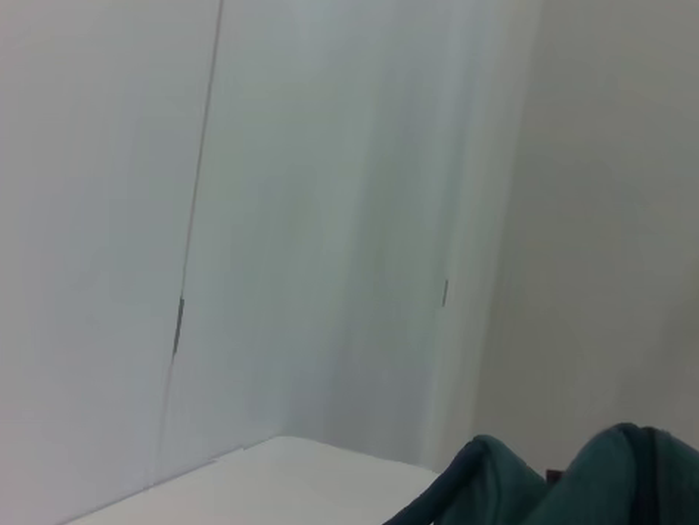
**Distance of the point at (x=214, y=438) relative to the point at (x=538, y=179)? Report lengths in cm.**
107.0 centimetres.

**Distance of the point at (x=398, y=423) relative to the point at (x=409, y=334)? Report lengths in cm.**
12.9 centimetres.

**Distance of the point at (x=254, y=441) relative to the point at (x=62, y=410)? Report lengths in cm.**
29.1 centimetres.

